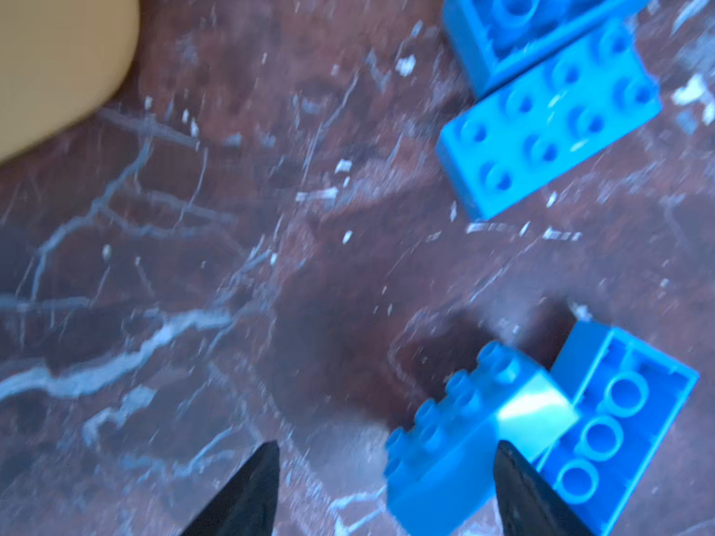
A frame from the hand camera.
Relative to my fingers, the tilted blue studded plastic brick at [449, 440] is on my right.
